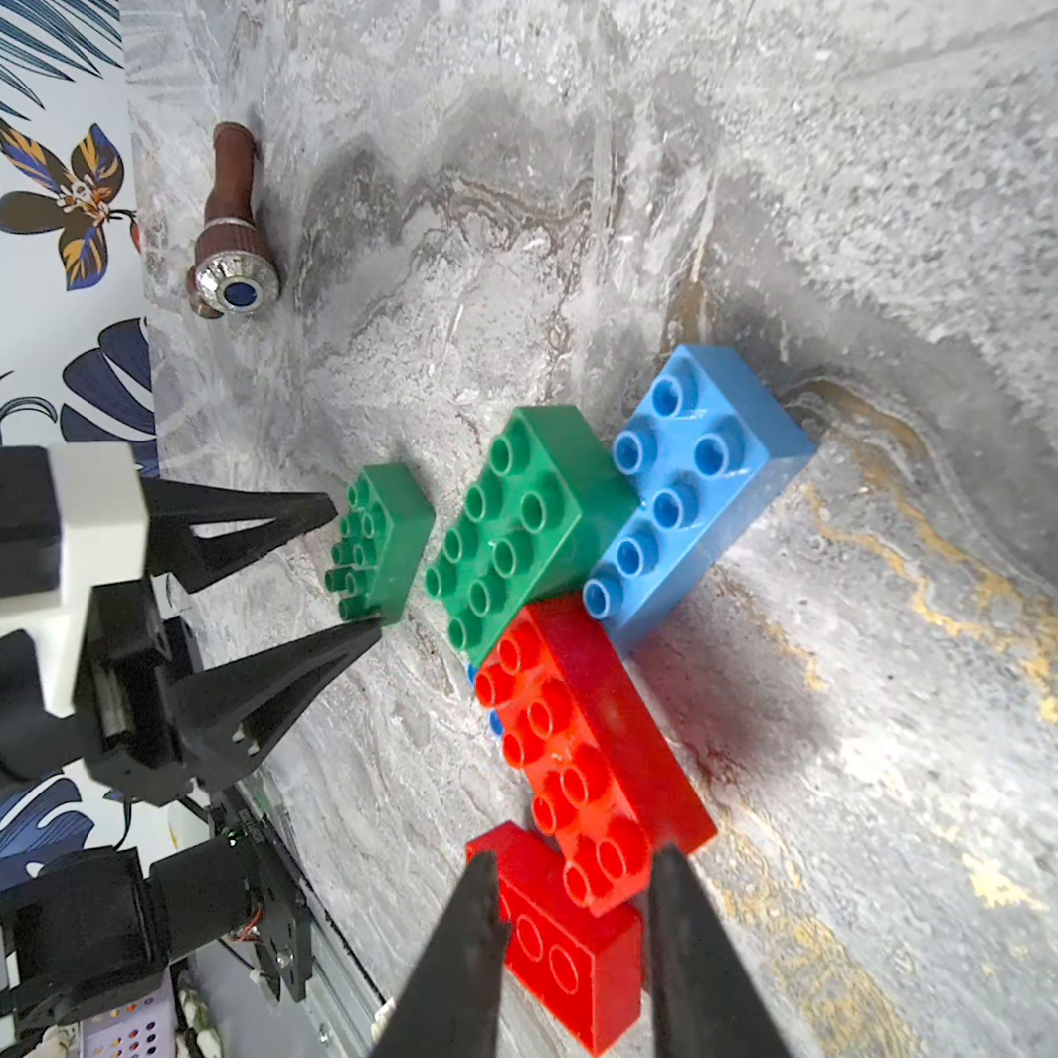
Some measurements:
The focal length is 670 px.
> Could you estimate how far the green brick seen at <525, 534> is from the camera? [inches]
6.2 in
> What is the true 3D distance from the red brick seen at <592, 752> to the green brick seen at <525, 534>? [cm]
4.8 cm
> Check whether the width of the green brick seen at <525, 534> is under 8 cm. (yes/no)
yes
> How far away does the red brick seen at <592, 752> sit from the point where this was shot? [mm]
147 mm
